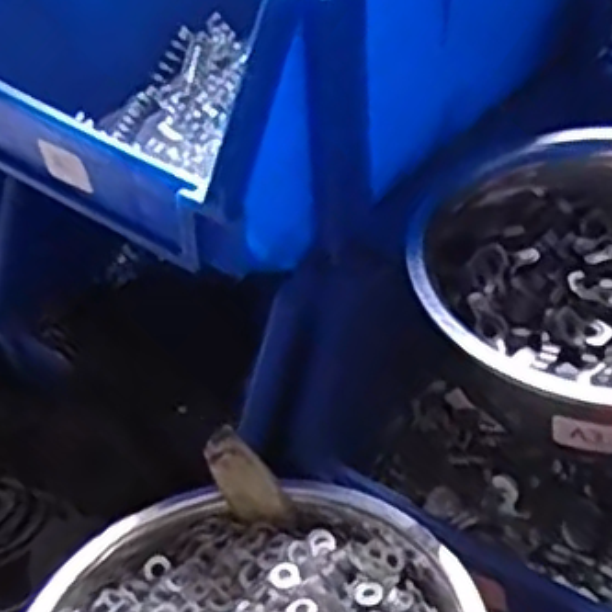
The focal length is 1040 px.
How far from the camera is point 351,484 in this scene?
1.599 ft

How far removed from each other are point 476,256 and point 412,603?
17.5 centimetres

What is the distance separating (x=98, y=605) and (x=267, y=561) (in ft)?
0.242

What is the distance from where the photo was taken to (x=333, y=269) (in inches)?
18.84

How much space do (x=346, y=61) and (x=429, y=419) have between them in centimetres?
20.8

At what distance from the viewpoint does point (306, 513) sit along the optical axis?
482 millimetres

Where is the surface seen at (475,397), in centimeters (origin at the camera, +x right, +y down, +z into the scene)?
(9.3, 5.0, 56.2)

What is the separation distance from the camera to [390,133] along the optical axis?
48.8 cm

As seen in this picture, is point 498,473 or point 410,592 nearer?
point 410,592

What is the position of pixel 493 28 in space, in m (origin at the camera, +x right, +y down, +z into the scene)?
(0.096, -0.141, 0.526)

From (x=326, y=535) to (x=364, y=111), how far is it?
190mm

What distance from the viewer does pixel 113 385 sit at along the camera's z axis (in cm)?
54.0

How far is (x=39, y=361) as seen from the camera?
1.841 ft

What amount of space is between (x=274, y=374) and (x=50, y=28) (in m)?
0.236

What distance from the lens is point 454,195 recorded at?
1.724 feet

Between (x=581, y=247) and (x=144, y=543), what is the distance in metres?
0.265

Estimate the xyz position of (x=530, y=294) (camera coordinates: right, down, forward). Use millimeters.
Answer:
(112, -5, 510)

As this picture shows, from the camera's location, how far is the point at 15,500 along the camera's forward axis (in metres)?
0.512

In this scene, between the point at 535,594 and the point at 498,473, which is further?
the point at 498,473

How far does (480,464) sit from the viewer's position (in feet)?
1.730
